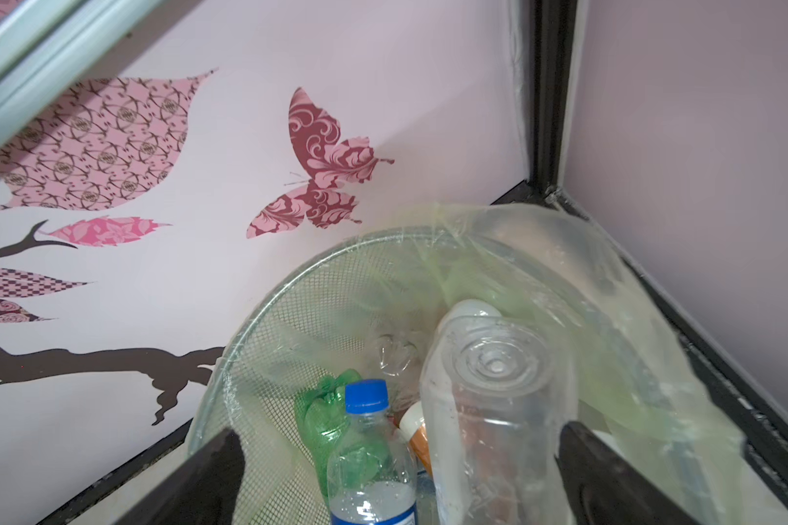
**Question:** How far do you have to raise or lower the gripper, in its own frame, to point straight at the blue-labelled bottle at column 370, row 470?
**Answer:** 12.4cm down.

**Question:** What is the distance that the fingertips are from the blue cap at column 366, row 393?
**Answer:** 13.7cm.

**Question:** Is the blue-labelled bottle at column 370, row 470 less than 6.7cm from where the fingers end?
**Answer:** No.

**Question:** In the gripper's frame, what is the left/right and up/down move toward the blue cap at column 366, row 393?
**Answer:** 2.1cm left and 9.3cm down.

